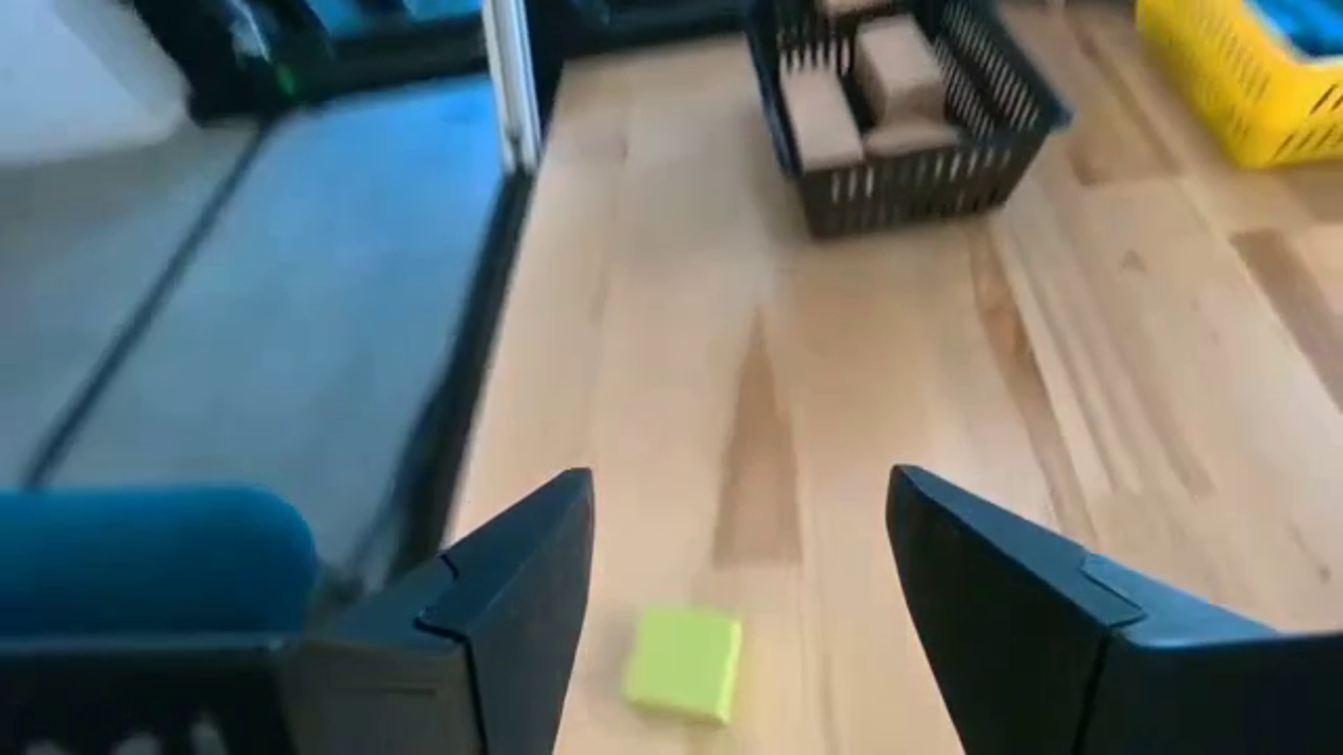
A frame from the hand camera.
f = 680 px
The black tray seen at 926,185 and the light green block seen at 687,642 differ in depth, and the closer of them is the light green block.
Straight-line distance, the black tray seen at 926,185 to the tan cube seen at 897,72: 3 in.
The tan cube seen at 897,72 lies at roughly 13 in from the camera.
